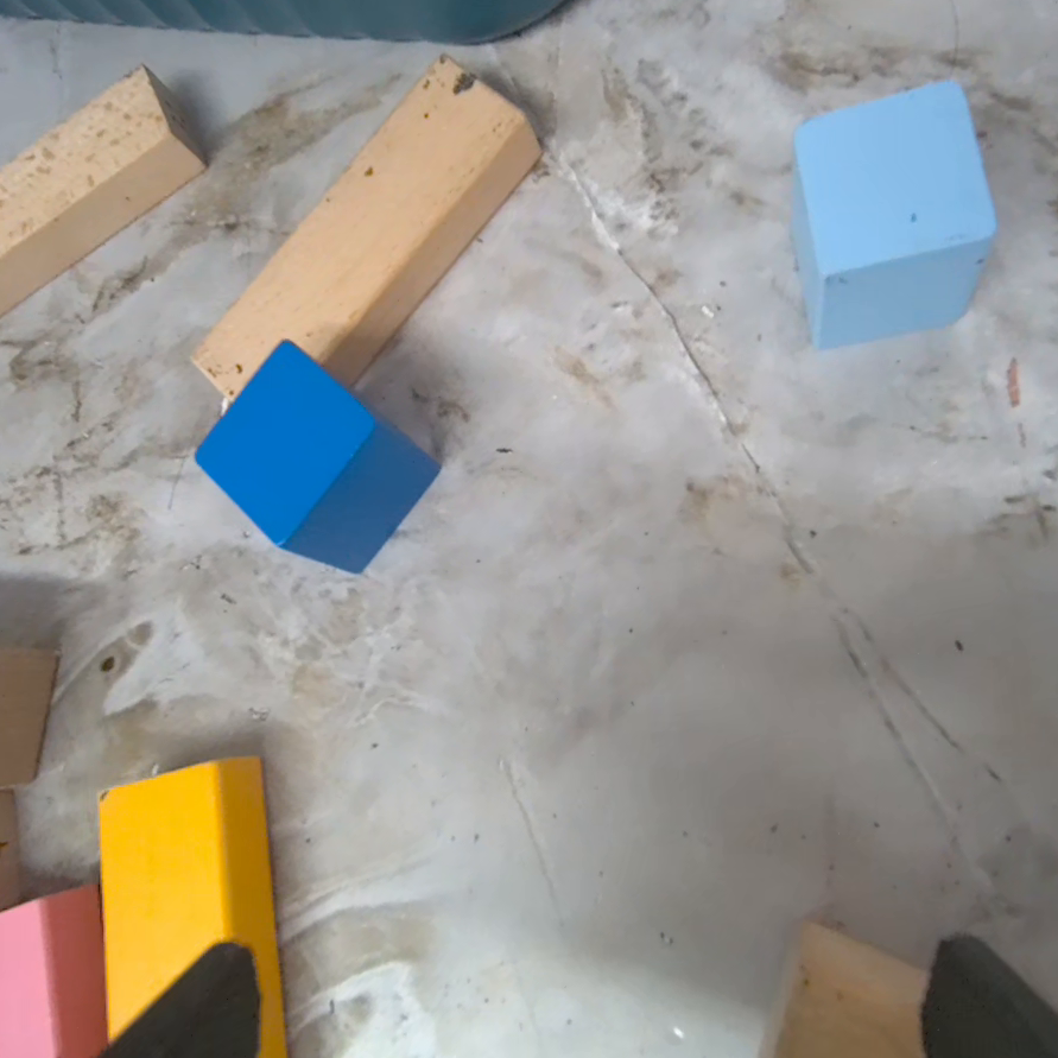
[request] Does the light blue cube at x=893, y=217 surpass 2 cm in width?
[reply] yes
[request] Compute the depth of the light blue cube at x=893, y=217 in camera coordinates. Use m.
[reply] 0.136
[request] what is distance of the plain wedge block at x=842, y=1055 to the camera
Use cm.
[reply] 11.3
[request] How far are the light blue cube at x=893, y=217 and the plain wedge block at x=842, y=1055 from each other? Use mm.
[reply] 122
